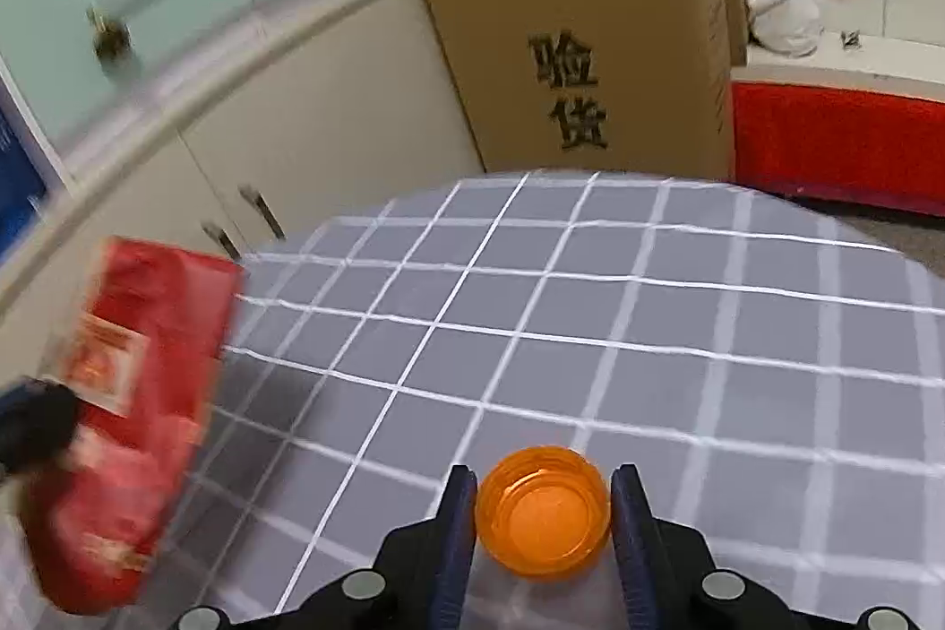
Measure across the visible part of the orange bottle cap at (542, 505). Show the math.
Actual span ≈ 3.1 cm
Edge pixels: (542, 445), (542, 580)
Apparent span = 580 - 445 = 135 px
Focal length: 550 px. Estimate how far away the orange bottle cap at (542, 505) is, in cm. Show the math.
Distance = focal length * actual span / apparent span = 550 * 3.1 / 135 = 12.6 cm
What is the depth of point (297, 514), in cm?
17.8
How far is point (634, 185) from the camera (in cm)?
25.8
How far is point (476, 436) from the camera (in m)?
0.184
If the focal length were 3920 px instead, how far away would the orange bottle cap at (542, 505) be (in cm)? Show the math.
Distance = focal length * actual span / apparent span = 3920 * 3.1 / 135 = 90.0 cm
